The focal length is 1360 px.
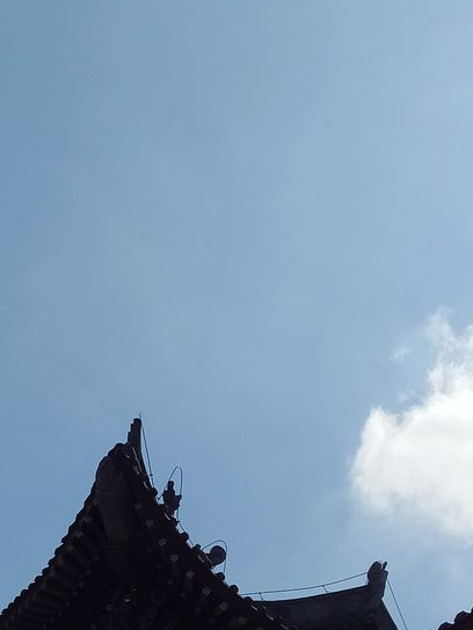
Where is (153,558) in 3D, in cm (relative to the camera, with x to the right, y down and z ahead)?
(-95, 280, 1540)

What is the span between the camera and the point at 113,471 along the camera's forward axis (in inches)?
594

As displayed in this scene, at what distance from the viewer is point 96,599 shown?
53.2 feet

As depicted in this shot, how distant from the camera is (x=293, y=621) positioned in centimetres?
2080

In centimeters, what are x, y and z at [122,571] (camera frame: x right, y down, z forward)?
(-132, 298, 1554)

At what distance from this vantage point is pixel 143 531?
15.3 m

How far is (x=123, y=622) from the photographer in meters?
15.5

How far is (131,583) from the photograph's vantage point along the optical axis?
620 inches

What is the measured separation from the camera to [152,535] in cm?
1524

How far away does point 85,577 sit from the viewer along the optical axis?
1596cm

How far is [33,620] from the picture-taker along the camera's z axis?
16.5 m
